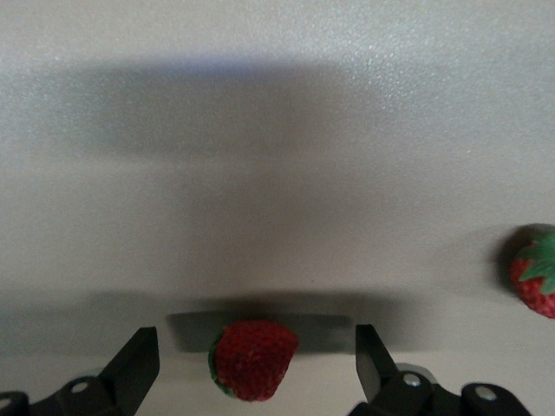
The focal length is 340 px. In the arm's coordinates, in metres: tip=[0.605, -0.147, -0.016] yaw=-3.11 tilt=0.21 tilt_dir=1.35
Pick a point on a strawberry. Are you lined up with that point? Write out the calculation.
Strawberry: at (249, 359)
Spot straight below the gripper: (257, 331)
Gap right in the image ≈ 0.000 m
Gap up in the image ≈ 0.015 m, after correcting for the viewing angle (in raw pixels, the point is below the landing spot)
Image right, in the arm's axes = (cos(yaw), sin(yaw)) = (cos(-3.11), sin(-3.11)) = (-1.000, -0.032)
Image up, in the arm's axes = (-sin(yaw), cos(yaw)) = (0.032, -1.000)
Move = gap right × image right + gap up × image up = 0.000 × (-1.000, -0.032) + 0.015 × (0.032, -1.000) = (0.000, -0.015) m
Target = tip + move = (0.605, -0.147) + (0.000, -0.015) = (0.605, -0.162) m
Distance to move = √(0.000² + (-0.015)²) = 0.015 m
Lined up (within 0.02 m)? 0.015 < 0.02, so yes
